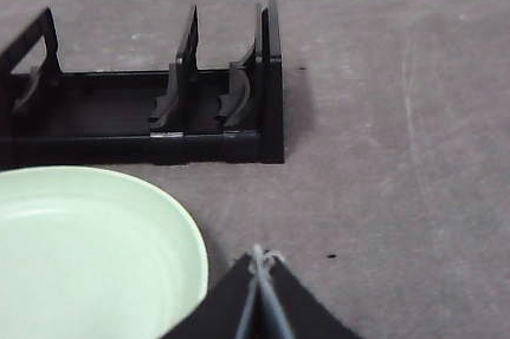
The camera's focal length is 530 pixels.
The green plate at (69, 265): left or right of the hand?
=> left
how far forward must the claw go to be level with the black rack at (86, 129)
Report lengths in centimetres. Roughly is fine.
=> 27 centimetres
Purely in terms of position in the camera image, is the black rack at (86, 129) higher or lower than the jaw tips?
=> higher
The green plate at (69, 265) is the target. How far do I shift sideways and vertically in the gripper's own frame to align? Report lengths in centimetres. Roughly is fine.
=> left 11 centimetres, then down 9 centimetres
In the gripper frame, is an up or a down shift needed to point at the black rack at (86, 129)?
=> down
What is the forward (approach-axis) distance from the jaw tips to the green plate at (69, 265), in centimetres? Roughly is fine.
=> 14 centimetres
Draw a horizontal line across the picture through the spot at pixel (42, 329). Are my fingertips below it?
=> no
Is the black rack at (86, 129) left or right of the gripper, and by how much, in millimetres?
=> left 133 millimetres
